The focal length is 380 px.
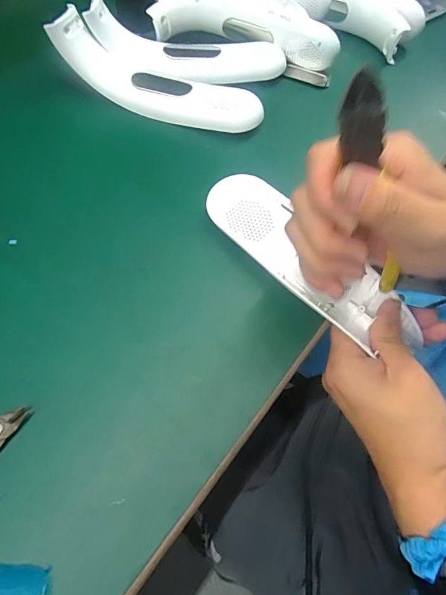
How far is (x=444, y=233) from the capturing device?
179mm

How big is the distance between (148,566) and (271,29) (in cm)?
45.4

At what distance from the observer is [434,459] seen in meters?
0.242

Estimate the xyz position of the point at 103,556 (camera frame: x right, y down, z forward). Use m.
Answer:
(-0.059, 0.126, 0.214)

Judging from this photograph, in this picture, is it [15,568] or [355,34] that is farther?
[355,34]

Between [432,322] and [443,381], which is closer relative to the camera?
[432,322]

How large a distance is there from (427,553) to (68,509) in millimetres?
198

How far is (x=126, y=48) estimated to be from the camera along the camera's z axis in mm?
354

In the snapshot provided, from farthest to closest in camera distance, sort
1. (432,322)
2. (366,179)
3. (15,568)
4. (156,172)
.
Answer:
1. (156,172)
2. (432,322)
3. (15,568)
4. (366,179)

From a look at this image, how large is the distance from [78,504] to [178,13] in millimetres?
447

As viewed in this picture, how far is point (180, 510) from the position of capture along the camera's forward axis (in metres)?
0.223

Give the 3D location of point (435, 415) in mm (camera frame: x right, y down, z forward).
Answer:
(132, 70, 246)

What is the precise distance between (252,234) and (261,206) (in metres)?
0.025

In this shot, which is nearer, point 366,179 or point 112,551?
point 366,179

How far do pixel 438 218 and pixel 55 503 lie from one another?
0.787 ft

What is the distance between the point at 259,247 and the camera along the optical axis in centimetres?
29.3

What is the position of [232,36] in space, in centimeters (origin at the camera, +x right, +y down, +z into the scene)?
(1.1, -29.9, 40.1)

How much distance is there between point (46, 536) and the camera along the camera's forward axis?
21.5 centimetres

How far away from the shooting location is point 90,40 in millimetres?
335

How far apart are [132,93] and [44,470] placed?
308 mm

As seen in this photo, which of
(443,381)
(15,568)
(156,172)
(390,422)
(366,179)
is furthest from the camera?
(443,381)

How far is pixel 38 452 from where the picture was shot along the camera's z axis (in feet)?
0.755

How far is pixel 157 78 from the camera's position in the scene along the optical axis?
1.149ft
